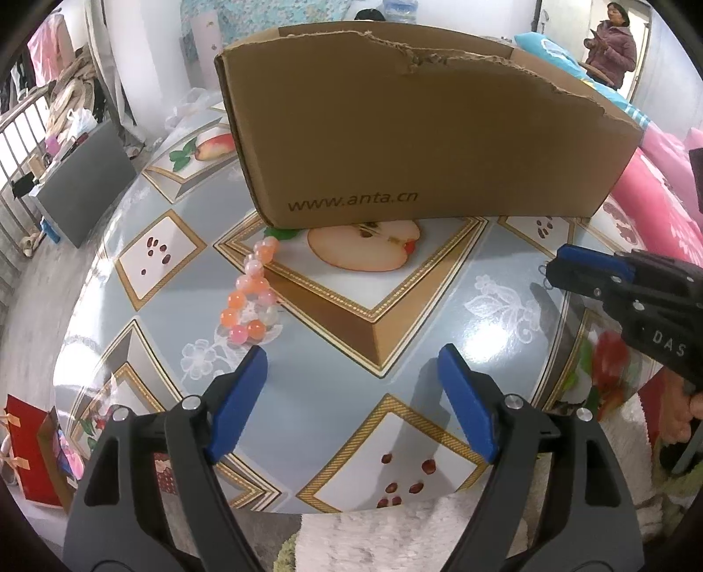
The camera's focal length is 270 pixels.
How far from the camera would you say the spot at (548, 129) is? (in millimeters) Roughly is fine. Number only. -> 109
What is the true 3D distance from the spot at (534, 254) to the spot at (192, 251)? (in millimeters) Roughly is fine. Number only. -> 237
Find the table. Give the pixel, then the depth in millimeters. If it isn't there, say "None". -> (333, 374), 121 millimeters
How far away from the viewer does the cardboard box near (417, 132) sit? (in millimeters) Roughly is fine. Number only. If it isn't there, say "None". -> 116
